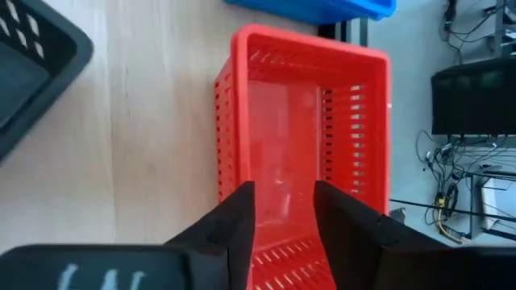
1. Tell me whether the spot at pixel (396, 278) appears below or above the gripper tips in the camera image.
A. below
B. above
A
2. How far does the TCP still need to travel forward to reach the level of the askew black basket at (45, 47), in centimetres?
2.0 cm.
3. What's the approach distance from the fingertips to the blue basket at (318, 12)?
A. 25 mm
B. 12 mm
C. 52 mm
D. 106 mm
D
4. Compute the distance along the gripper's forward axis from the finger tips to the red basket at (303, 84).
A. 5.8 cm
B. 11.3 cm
B
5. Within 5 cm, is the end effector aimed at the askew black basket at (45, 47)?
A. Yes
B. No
B
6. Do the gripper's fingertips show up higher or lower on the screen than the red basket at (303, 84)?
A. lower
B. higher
A
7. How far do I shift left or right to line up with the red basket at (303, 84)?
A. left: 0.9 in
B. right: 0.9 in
B
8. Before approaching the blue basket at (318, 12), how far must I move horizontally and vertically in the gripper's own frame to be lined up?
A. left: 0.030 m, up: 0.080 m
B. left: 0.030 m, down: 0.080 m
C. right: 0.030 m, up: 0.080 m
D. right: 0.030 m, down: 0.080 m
C
